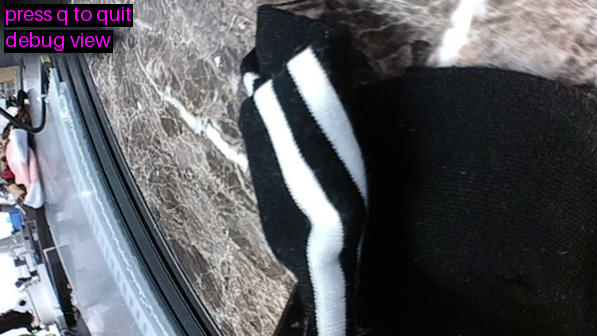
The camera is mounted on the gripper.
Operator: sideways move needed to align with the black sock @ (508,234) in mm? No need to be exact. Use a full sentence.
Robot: Relative to the jaws, the side-to-side position of the black sock @ (508,234) is 31 mm to the right.
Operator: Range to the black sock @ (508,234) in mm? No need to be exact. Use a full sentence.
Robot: The estimated depth of the black sock @ (508,234) from the camera is 59 mm.
